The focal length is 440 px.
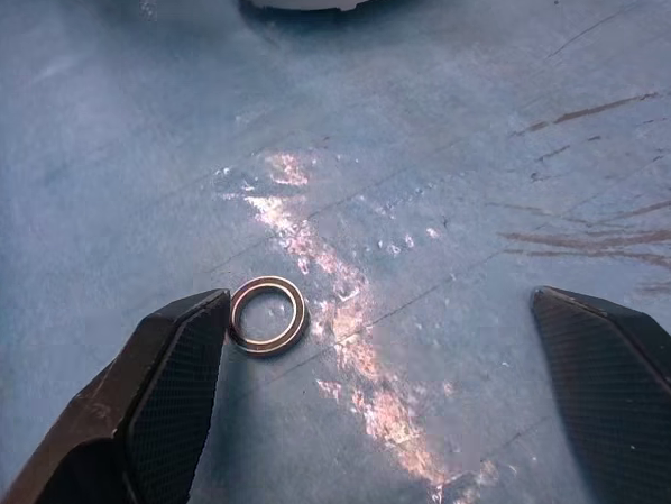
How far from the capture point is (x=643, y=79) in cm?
13.9

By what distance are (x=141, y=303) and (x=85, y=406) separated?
6.2 cm

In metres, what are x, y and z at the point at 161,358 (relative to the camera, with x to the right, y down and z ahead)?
(-0.028, 0.017, 0.070)

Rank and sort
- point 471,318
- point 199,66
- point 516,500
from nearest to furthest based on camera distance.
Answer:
1. point 516,500
2. point 471,318
3. point 199,66

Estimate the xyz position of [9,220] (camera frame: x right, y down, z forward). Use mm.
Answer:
(-108, -10, 144)

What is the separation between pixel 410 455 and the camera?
0.308 feet

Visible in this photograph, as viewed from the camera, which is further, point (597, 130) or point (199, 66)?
point (199, 66)

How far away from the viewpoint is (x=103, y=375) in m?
0.067

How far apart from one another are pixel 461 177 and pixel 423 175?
0.011 m

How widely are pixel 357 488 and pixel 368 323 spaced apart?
0.037m

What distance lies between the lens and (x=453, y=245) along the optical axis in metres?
0.118

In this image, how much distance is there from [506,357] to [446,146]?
66 millimetres

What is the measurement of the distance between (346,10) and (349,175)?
8.5cm

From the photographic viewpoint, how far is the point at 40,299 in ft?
0.412

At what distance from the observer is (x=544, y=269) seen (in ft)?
0.365

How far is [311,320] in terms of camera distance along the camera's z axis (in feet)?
0.369

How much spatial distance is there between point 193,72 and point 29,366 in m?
0.118

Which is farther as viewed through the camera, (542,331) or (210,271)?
(210,271)

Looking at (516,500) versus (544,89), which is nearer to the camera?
(516,500)

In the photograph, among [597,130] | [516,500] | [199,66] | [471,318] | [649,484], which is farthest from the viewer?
[199,66]

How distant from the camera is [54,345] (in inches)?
4.60

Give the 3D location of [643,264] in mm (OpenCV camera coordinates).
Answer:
(76, 3, 109)

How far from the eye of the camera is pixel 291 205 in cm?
13.2
